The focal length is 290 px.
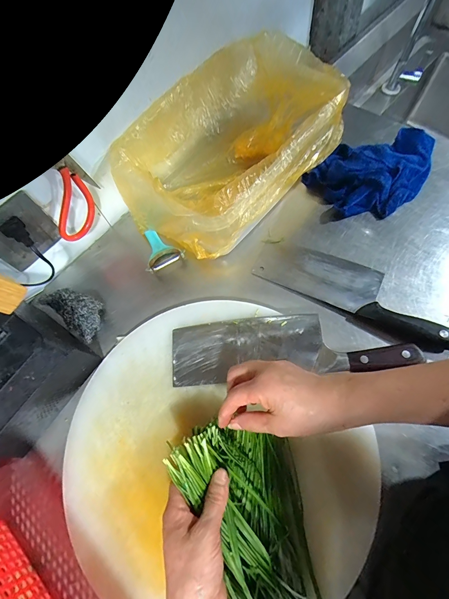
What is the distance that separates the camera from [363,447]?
34.5 centimetres

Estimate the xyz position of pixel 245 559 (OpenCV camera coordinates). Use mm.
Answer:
(20, 244, 276)

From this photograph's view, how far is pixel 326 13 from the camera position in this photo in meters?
0.63

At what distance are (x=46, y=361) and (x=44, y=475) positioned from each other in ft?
0.54

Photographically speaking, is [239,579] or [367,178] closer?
[239,579]

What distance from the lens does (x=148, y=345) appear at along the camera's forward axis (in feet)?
1.36

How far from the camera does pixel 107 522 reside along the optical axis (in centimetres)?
33.2

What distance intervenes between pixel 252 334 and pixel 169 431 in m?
0.16

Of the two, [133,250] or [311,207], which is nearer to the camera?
[311,207]

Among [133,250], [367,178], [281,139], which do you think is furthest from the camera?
[133,250]

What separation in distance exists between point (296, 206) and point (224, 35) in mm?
417

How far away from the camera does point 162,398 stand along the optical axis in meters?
0.38

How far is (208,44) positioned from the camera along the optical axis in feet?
2.05

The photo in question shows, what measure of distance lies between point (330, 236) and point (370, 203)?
84mm

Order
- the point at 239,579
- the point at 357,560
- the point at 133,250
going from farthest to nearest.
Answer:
the point at 133,250, the point at 357,560, the point at 239,579

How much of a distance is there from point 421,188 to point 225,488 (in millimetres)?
527

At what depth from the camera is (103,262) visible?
0.55 metres

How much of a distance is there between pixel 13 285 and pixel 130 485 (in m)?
0.32

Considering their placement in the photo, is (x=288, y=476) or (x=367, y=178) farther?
(x=367, y=178)

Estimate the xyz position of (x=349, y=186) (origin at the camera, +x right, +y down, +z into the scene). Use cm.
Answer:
(20.0, -18.0, 47.1)

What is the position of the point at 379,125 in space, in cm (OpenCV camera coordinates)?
(29.1, -32.8, 55.4)

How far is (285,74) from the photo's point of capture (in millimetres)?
494

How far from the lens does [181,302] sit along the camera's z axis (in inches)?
18.14
